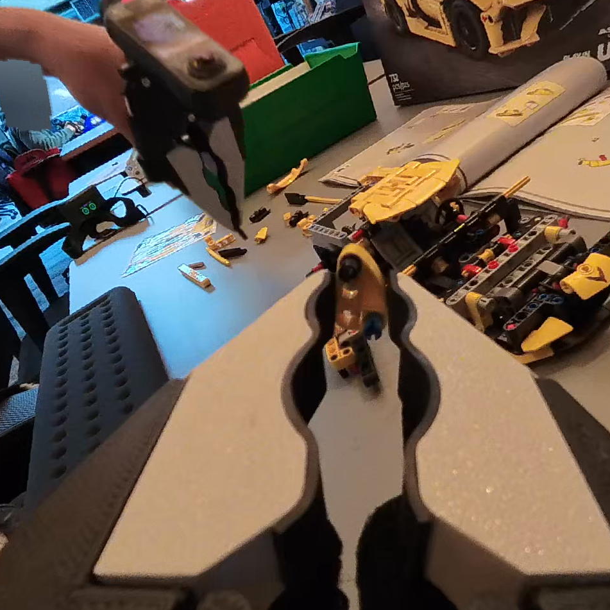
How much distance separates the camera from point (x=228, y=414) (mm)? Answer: roughly 88 millimetres
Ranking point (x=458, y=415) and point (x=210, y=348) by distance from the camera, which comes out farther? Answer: point (x=210, y=348)
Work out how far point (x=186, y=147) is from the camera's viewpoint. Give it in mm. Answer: roughly 445 millimetres
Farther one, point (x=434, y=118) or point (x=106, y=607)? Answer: point (x=434, y=118)
